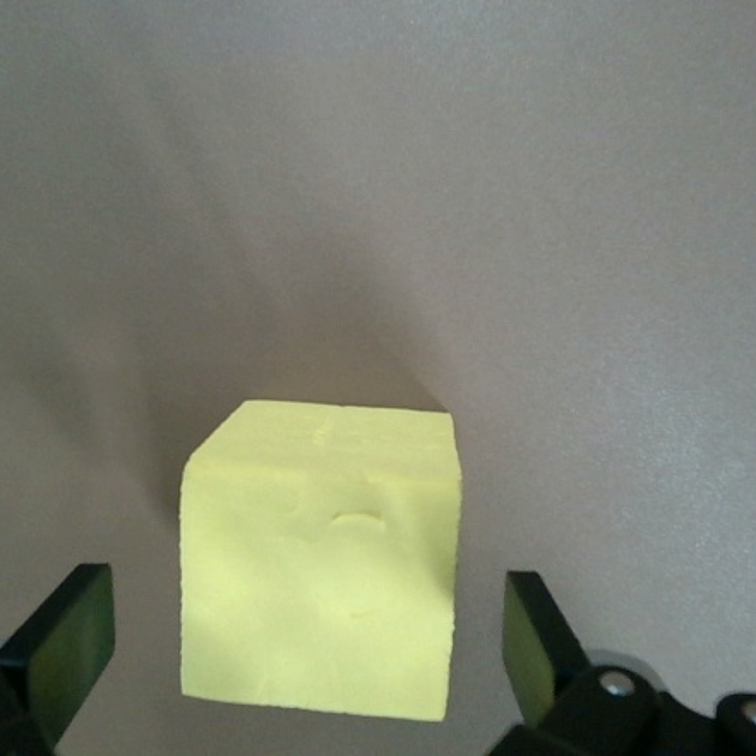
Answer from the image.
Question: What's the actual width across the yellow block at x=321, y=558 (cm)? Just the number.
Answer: 6.2

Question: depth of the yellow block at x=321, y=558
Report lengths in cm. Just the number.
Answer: 14.8

